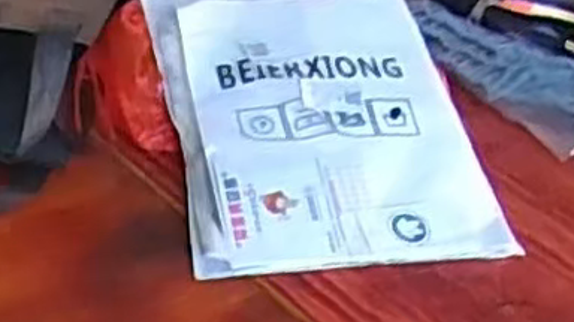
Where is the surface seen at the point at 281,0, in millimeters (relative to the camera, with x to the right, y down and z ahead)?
(-5, -132, 821)

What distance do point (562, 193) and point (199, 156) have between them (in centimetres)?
28.9

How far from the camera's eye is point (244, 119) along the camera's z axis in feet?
2.355

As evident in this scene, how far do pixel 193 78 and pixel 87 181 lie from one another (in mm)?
113

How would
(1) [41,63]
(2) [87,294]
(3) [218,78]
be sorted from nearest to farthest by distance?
(2) [87,294], (1) [41,63], (3) [218,78]

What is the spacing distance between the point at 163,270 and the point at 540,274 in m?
0.258

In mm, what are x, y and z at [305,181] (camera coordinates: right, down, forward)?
(13, 15, 684)

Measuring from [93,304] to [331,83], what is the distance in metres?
0.262

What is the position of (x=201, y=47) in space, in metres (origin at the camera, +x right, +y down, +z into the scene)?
(-0.066, -0.087, 0.757)

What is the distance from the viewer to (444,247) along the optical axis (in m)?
0.670

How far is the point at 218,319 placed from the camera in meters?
0.593

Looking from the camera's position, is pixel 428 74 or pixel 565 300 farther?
pixel 428 74

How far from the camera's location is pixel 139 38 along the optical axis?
2.513 feet

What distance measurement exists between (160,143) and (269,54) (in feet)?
0.355

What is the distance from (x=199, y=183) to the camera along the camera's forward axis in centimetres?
68.1

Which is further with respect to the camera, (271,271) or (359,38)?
(359,38)

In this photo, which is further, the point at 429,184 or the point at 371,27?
the point at 371,27

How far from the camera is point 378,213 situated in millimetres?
679

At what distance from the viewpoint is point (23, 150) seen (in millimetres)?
650

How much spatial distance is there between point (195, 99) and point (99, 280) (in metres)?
0.178

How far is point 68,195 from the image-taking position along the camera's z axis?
0.689 m

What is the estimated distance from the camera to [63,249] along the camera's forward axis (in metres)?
0.636

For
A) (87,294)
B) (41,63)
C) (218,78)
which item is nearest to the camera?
(87,294)
